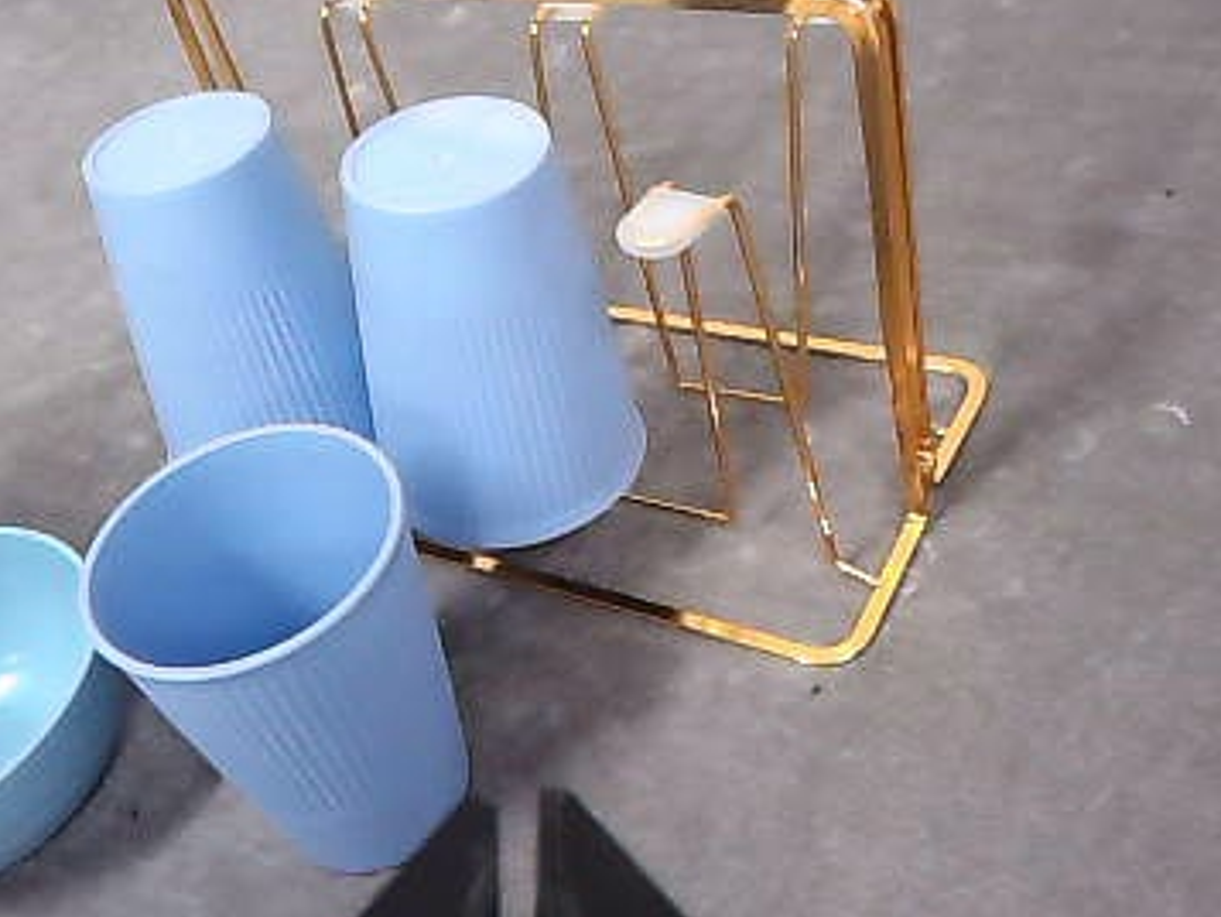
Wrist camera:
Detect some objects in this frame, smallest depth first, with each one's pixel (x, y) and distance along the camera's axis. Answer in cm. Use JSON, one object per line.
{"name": "blue plastic cup", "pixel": [504, 408], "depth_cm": 41.7}
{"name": "blue plastic cup", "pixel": [265, 590], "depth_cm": 42.2}
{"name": "blue plastic cup", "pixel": [230, 275], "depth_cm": 43.9}

